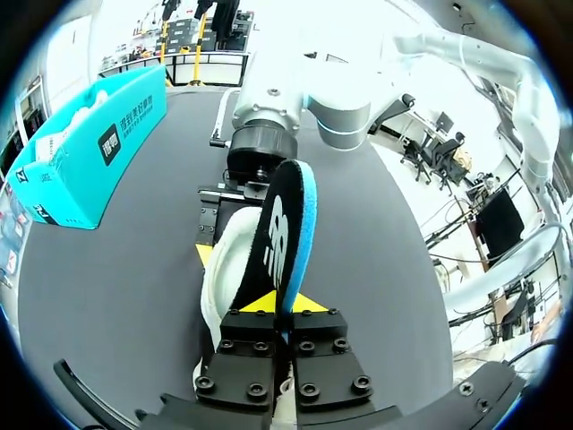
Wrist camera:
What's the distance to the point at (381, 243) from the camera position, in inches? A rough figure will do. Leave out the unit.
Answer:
13
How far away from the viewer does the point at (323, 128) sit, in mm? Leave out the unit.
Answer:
304
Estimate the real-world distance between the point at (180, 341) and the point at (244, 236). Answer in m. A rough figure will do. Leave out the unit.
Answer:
0.15
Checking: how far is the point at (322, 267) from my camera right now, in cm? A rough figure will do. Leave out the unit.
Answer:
27
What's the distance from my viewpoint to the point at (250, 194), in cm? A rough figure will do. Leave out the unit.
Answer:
21
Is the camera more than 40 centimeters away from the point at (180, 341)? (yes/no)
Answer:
no
